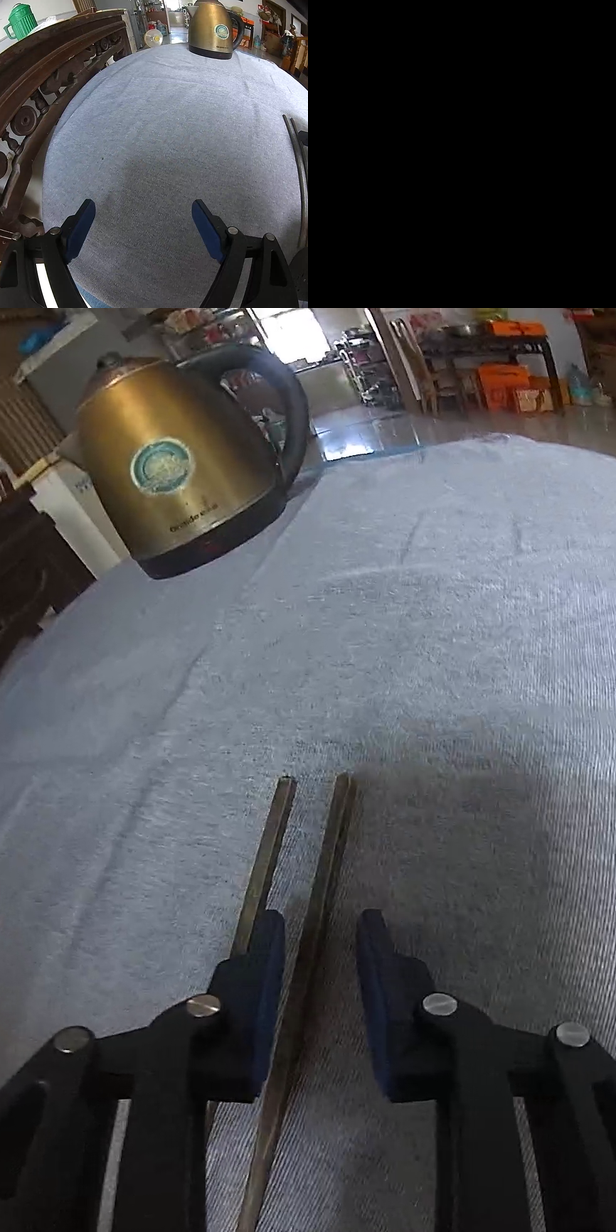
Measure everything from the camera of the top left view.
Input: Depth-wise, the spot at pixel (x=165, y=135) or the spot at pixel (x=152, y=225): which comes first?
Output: the spot at pixel (x=152, y=225)
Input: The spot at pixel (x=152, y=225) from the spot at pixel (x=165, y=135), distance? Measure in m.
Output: 0.117m
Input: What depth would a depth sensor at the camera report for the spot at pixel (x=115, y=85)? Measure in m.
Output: 0.299m
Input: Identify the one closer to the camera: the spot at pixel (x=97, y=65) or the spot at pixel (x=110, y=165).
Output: the spot at pixel (x=110, y=165)
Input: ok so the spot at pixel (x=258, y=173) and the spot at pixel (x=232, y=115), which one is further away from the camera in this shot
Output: the spot at pixel (x=232, y=115)
